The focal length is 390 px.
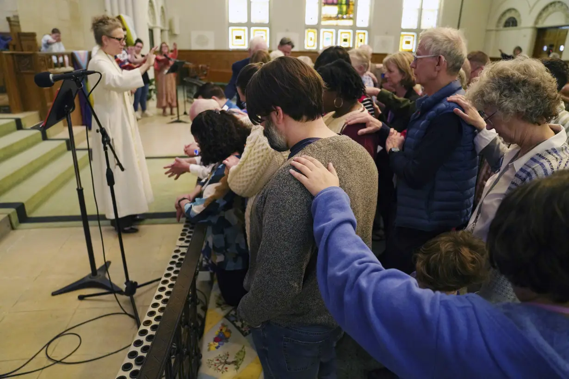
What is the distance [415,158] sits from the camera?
1.82 meters

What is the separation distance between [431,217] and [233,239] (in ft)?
3.55

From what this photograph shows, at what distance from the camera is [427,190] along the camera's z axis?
1914 mm

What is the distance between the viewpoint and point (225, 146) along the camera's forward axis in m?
2.26

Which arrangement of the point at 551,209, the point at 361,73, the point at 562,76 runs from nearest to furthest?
the point at 551,209 → the point at 562,76 → the point at 361,73

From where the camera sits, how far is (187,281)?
1.61m

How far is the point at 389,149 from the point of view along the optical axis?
211cm

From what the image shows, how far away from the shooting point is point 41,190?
13.7ft

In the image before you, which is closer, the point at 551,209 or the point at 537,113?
the point at 551,209

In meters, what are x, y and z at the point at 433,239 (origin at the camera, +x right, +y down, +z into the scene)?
(0.57, 0.19, 1.49)

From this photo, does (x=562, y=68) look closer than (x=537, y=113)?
No

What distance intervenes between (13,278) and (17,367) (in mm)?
1003

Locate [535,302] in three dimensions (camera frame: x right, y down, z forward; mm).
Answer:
(409, 185, 632)

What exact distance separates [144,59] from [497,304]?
346cm

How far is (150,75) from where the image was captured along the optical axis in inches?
425

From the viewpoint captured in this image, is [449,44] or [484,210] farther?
[449,44]

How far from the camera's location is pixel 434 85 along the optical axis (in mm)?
1945

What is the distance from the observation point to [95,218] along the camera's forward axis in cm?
382

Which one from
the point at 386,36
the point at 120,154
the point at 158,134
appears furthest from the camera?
the point at 386,36

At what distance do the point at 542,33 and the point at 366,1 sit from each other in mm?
6516

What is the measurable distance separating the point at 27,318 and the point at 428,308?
270 cm

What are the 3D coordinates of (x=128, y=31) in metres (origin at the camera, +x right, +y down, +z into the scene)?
(-1.42, -1.44, 3.54)

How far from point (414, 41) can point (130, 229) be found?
15808 millimetres
